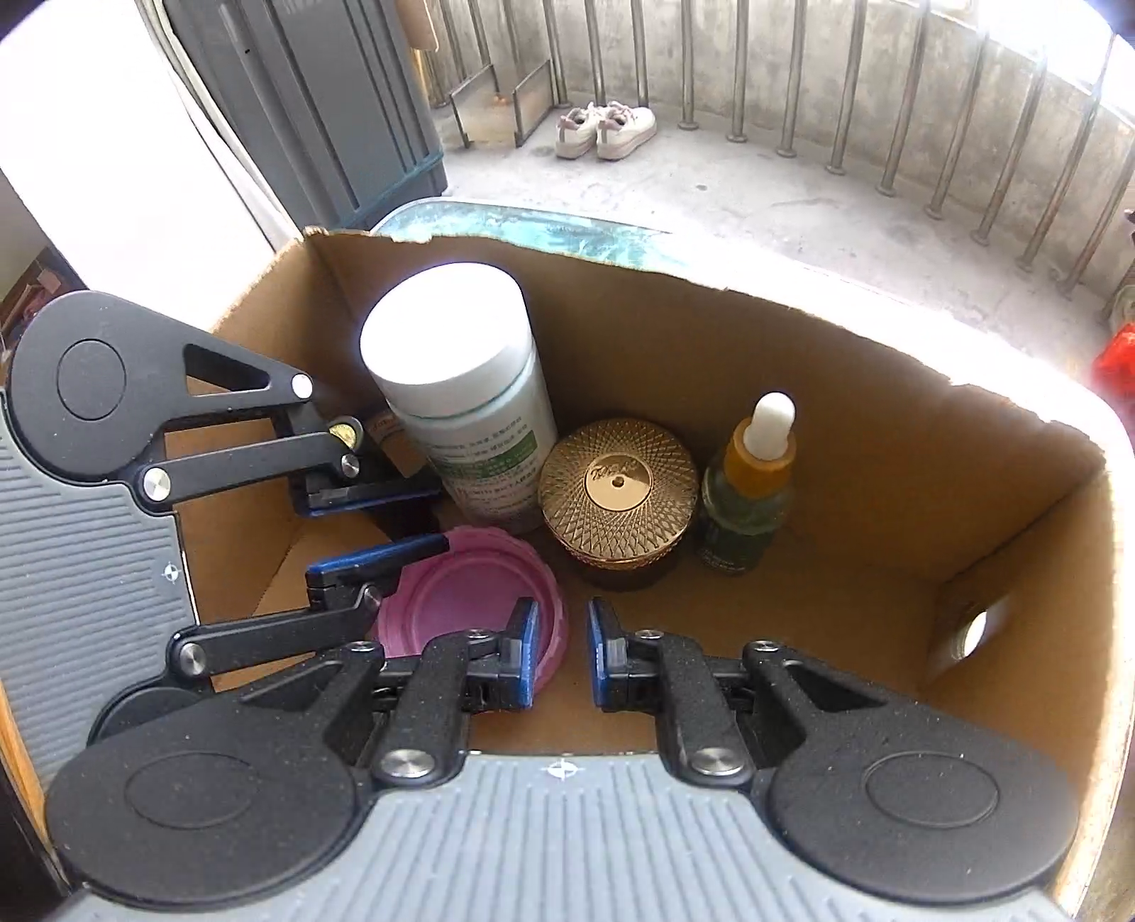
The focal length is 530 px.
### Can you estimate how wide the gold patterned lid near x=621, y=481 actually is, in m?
0.059

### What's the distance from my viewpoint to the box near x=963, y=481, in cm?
14.5

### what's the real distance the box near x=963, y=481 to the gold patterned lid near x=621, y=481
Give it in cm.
12.8

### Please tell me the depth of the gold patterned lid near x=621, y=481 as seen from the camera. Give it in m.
0.194

